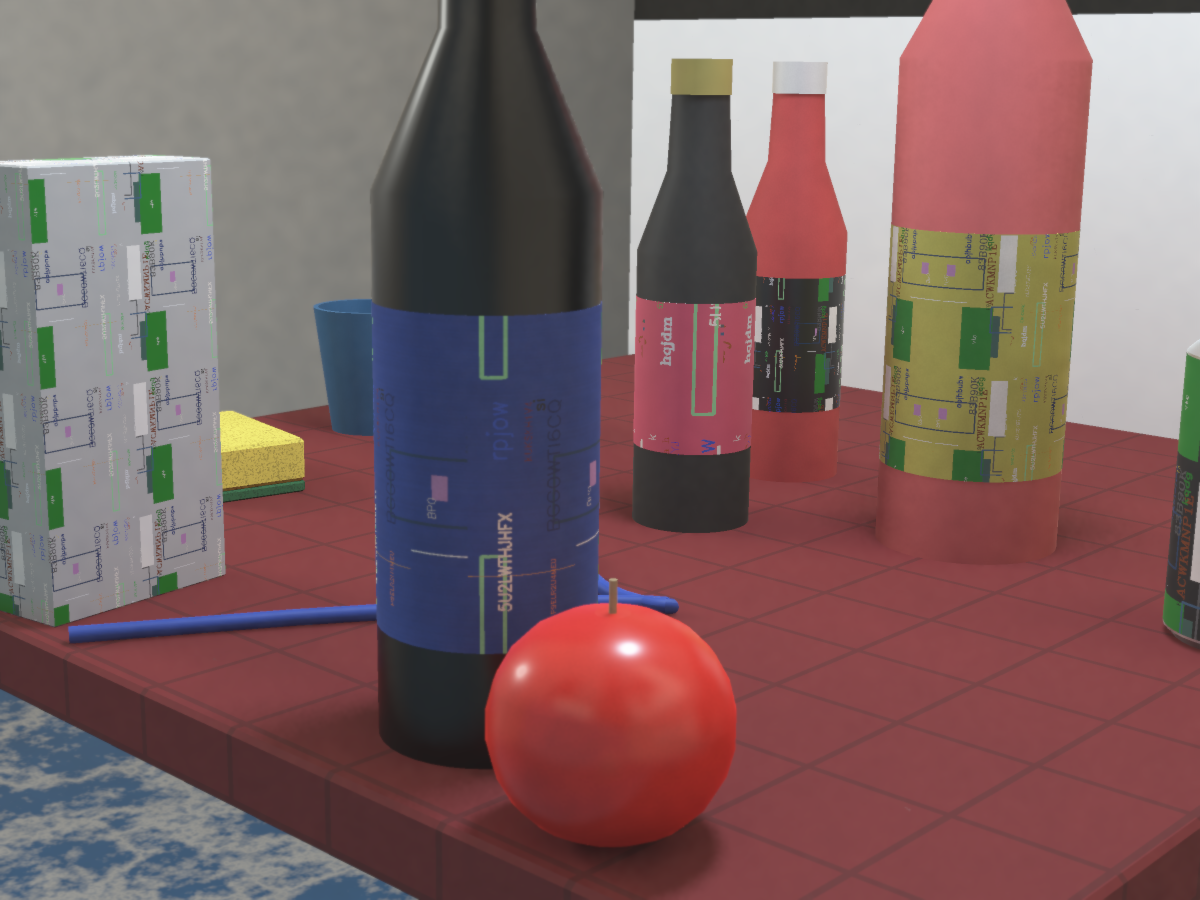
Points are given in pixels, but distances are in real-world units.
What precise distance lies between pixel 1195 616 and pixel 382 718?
1.081 feet

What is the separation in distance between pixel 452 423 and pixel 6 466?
25.1 cm

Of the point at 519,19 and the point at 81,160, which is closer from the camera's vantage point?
the point at 519,19

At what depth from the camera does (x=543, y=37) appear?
174.49 inches

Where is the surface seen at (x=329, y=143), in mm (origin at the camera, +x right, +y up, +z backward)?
(-635, 720, -3966)

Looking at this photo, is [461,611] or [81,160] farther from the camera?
[81,160]

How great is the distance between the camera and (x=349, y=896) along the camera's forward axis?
2.425m

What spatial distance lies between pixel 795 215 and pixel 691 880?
0.514m

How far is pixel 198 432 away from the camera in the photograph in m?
0.737

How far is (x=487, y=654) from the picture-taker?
21.50 inches

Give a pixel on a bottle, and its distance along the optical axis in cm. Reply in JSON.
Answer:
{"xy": [797, 288], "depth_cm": 92.7}

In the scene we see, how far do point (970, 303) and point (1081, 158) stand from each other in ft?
0.278

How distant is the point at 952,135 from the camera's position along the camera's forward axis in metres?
0.760

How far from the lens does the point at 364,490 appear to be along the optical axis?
3.017 ft

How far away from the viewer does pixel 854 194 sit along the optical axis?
3.994 feet

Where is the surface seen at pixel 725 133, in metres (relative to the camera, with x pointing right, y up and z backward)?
(0.061, 0.154, -0.820)

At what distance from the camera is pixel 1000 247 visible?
0.763m

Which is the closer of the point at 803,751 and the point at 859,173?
the point at 803,751
